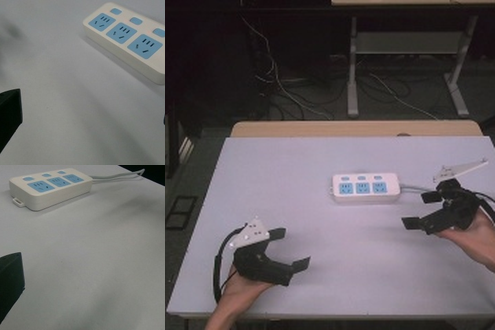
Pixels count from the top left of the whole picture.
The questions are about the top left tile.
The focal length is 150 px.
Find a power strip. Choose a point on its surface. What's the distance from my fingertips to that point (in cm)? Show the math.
Where the fingertips would meet: at (89, 93), depth: about 11.2 cm
Power strip: at (140, 39), depth: about 20.6 cm
Ahead = object depth - fingertip depth = 20.6 - 11.2 = 9.4 cm
Right of the fingertips: about 7.9 cm
Down from the fingertips: about -6.9 cm
Total distance = sqrt(ahead^2 + right^2 + down^2) = sqrt(9.4^2 + 7.9^2 + (-6.9)^2) = 14.1 cm
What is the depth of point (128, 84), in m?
0.211
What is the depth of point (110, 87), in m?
0.216
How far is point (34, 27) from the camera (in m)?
0.331
